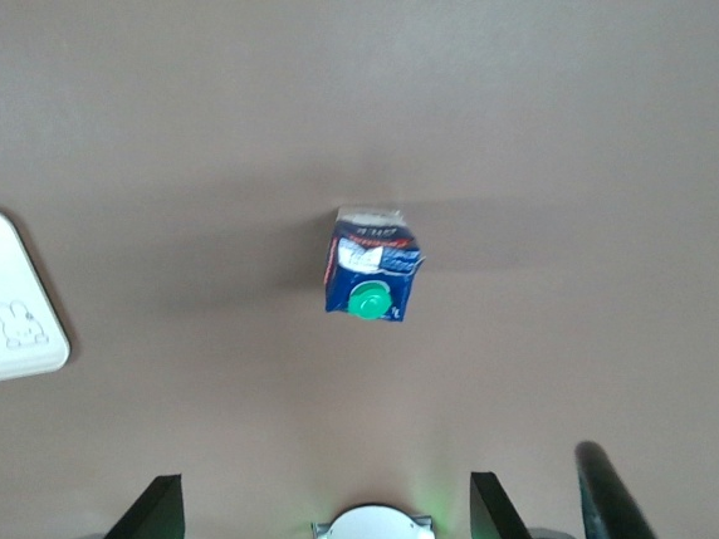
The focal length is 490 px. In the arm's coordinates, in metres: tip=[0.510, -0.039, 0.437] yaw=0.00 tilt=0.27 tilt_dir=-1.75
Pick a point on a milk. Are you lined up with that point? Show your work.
Milk: at (373, 270)
Where the gripper would land: (355, 272)
Offset right in the image ≈ 0.014 m
Offset up in the image ≈ 0.001 m
Image right, in the arm's axes = (cos(yaw), sin(yaw)) = (cos(0.00), sin(0.00)) = (1.000, 0.000)
Image up, in the arm's axes = (-sin(yaw), cos(yaw)) = (0.000, 1.000)
Move = offset right × image right + offset up × image up = 0.014 × (1.000, 0.000) + 0.001 × (0.000, 1.000) = (0.014, 0.001) m
Target = tip + move = (0.510, -0.039) + (0.014, 0.001) = (0.524, -0.038) m
Distance to move = √(0.014² + 0.001²) = 0.014 m
Lined up (within 0.02 m)? 0.014 < 0.02, so yes
